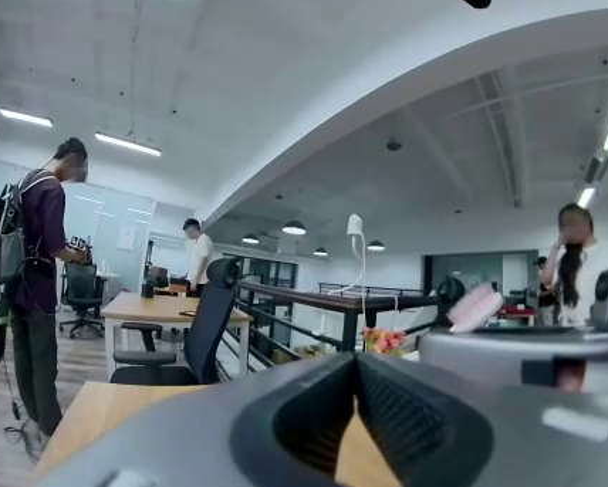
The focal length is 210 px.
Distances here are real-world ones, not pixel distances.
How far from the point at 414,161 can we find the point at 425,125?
3.046 ft

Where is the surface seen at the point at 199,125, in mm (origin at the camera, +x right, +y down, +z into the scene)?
(-1960, -2107, 3569)

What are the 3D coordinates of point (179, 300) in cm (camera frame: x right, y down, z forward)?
(-118.4, 52.3, 192.5)

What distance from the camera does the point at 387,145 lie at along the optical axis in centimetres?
246.7

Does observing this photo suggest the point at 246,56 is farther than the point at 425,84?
Yes

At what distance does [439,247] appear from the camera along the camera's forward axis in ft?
15.813

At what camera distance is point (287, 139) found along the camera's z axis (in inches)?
72.05

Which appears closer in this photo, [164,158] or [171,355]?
[171,355]

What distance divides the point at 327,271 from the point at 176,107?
4.968 m

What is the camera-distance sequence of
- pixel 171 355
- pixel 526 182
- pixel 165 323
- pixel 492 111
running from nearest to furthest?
pixel 171 355
pixel 165 323
pixel 492 111
pixel 526 182

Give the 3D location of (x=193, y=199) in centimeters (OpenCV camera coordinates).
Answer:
(-253.6, -99.2, 477.6)

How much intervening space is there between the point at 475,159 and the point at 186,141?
18.308 feet

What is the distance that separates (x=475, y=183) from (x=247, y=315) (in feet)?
16.042

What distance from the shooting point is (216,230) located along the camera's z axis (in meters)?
6.044

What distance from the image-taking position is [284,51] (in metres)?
2.045

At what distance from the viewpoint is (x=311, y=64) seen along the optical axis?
2159 mm

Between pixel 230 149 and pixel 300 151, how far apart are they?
10.322 feet

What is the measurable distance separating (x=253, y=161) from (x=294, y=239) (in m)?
3.621

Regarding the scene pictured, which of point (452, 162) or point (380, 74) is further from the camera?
point (452, 162)

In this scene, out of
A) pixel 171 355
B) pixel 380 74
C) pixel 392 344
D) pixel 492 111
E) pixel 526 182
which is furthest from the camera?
pixel 526 182

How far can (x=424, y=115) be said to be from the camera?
243.6cm

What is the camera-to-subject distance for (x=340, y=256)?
5764 mm

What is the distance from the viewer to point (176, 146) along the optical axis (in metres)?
4.226
